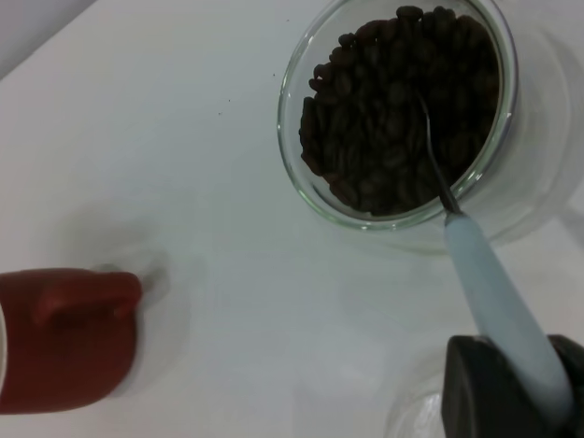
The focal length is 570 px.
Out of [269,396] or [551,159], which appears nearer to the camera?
[551,159]

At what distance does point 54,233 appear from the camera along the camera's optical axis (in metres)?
0.451

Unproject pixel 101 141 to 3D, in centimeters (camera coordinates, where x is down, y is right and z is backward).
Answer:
(-5.7, -14.1, -42.2)

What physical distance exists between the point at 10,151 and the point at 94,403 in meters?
0.243

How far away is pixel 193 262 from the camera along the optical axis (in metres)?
0.350

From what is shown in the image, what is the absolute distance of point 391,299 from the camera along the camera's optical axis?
266 mm

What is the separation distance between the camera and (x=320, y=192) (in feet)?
0.702

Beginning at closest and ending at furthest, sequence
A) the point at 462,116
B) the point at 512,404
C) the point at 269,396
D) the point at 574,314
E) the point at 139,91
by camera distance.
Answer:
1. the point at 512,404
2. the point at 462,116
3. the point at 574,314
4. the point at 269,396
5. the point at 139,91

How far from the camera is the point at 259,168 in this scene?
0.324 m

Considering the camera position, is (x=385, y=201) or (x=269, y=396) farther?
(x=269, y=396)

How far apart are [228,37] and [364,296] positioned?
0.592 feet

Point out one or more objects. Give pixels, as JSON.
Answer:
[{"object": "glass cup", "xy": [401, 105]}]

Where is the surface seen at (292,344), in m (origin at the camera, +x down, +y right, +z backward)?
(0.066, 0.000, -0.299)

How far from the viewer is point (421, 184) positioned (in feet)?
0.632

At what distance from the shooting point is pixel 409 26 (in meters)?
0.205

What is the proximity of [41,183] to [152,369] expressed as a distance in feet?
0.656

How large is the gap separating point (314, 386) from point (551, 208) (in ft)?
0.465

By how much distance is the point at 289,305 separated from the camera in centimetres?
30.3
